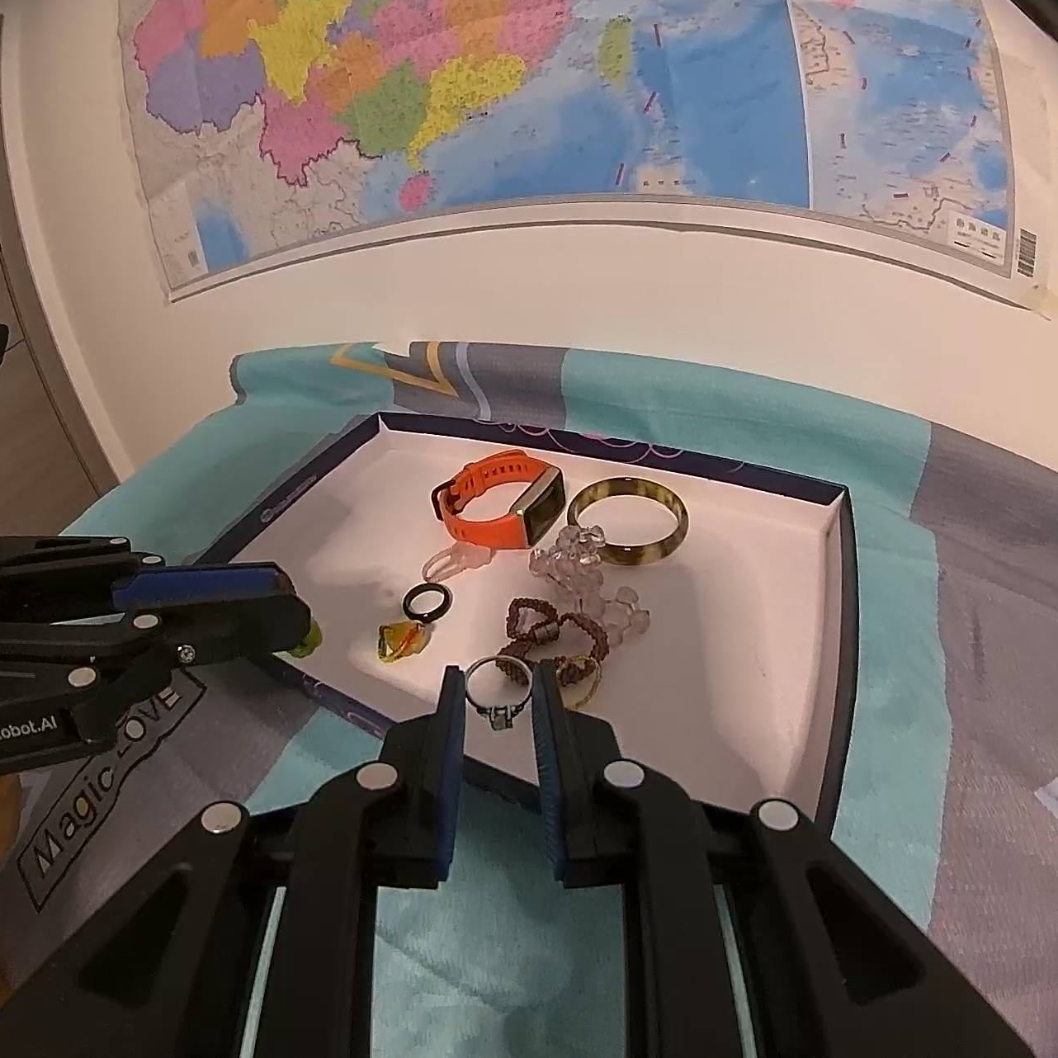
> Planning a pinch grasp: is the orange watch located at (531,516) narrower than the 4 cm finger gap?
nope
